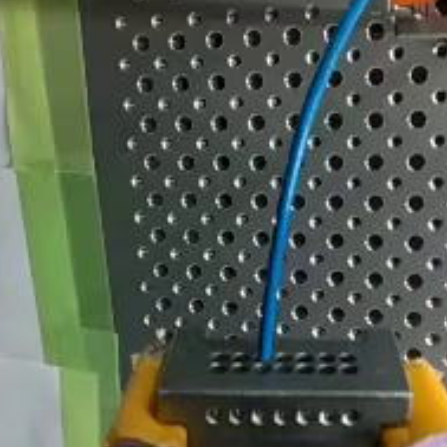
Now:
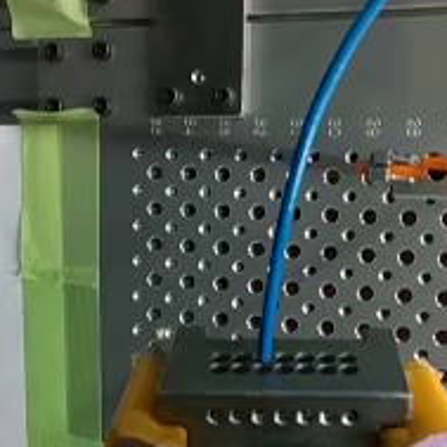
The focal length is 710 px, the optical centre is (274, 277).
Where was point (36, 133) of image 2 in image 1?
[12, 9]
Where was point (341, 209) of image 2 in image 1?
[345, 70]
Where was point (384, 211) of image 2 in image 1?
[391, 69]
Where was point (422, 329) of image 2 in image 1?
[436, 196]
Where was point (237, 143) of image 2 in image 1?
[228, 3]
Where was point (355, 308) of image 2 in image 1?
[365, 179]
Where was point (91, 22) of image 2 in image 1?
out of view
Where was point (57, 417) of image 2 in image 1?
[68, 310]
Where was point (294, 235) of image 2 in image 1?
[295, 103]
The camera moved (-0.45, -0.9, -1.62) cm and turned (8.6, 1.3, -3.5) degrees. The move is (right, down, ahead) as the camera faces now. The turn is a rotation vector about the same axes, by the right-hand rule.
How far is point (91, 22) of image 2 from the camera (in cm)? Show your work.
Same point in image 1: out of view, so can't triangulate
Estimated depth ≈ 39.4 cm
